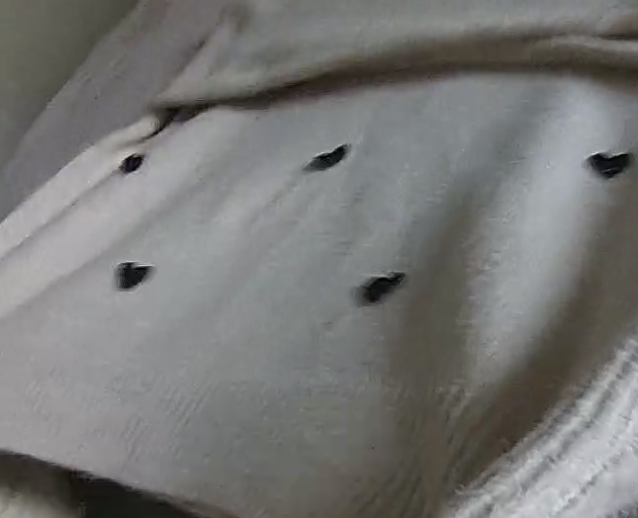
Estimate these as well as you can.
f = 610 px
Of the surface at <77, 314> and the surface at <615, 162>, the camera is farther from the surface at <77, 314>.
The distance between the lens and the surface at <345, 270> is 26.1 centimetres.
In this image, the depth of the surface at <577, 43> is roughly 29.3 centimetres.
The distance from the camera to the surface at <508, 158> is 25.8 centimetres.
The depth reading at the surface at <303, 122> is 37.1 centimetres.
